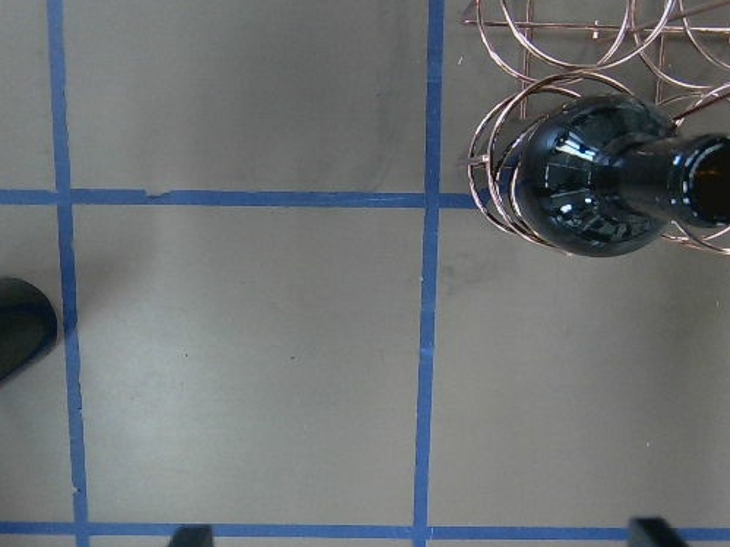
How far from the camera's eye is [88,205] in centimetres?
45.2

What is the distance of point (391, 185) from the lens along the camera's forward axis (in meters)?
0.449

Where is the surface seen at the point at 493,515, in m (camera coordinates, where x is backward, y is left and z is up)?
(-0.486, -0.093, -0.175)

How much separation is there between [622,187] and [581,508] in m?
0.321

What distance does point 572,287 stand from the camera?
459 millimetres

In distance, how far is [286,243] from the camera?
455 mm

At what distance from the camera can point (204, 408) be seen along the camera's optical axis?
0.474 metres

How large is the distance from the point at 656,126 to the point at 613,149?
0.098 ft

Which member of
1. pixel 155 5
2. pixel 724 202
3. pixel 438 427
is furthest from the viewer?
pixel 438 427

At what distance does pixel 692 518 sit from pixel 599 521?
68 millimetres

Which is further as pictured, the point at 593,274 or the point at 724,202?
the point at 593,274

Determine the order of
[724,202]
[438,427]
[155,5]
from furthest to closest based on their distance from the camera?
[438,427], [155,5], [724,202]

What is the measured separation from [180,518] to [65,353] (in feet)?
0.473

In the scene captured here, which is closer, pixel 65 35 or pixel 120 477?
pixel 65 35

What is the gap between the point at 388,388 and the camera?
471 millimetres

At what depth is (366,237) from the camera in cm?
45.4

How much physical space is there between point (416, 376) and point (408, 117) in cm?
17.6

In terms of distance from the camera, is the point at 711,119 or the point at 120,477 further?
the point at 120,477

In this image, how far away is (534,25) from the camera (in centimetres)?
43.0

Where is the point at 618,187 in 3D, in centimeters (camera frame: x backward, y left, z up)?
(-24.6, -9.2, 3.1)

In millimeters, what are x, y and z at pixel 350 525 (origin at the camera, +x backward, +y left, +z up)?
(-488, 11, -183)

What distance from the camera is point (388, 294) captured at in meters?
0.461

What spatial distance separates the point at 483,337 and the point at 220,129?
0.225 metres
